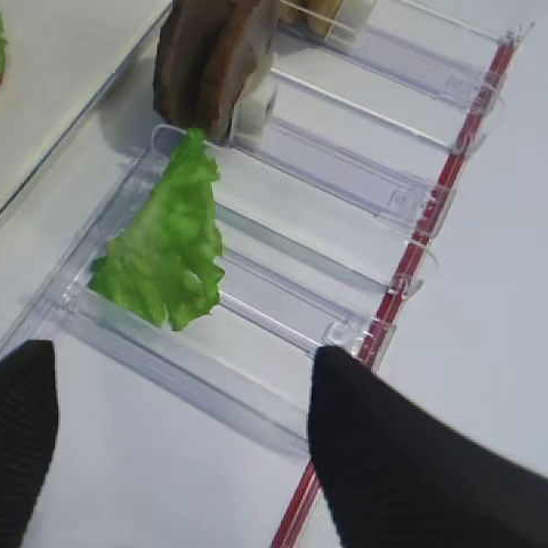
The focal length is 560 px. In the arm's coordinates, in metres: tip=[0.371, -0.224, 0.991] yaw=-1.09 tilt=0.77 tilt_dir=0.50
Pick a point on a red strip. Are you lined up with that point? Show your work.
Red strip: at (306, 493)
Where the gripper would land if lowered straight down: (195, 440)
Gap right in the picture ≈ 0.056 m
Gap up in the picture ≈ -0.026 m
Picture right, in the arm's axes = (cos(yaw), sin(yaw)) = (cos(-1.09), sin(-1.09)) = (0.462, -0.887)
Picture up, in the arm's axes = (-sin(yaw), cos(yaw)) = (0.887, 0.462)
Move = gap right × picture right + gap up × picture up = 0.056 × (0.462, -0.887) + (-0.026) × (0.887, 0.462) = (0.003, -0.062) m
Target = tip + move = (0.371, -0.224) + (0.003, -0.062) = (0.374, -0.286) m
Distance to move = √(0.003² + (-0.062)²) = 0.062 m
Lined up (within 0.02 m)? 0.062 ≥ 0.02, so no
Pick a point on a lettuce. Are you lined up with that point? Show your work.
Lettuce: at (159, 273)
Where the gripper would land if lowered straight down: (195, 440)
Gap right in the picture ≈ -0.017 m
Gap up in the picture ≈ 0.077 m
Picture right, in the arm's axes = (cos(yaw), sin(yaw)) = (cos(-1.09), sin(-1.09)) = (0.462, -0.887)
Picture up, in the arm's axes = (-sin(yaw), cos(yaw)) = (0.887, 0.462)
Move = gap right × picture right + gap up × picture up = -0.017 × (0.462, -0.887) + 0.077 × (0.887, 0.462) = (0.060, 0.051) m
Target = tip + move = (0.371, -0.224) + (0.060, 0.051) = (0.431, -0.173) m
Distance to move = √(0.060² + 0.051²) = 0.079 m
Lined up (within 0.02 m)? 0.079 ≥ 0.02, so no
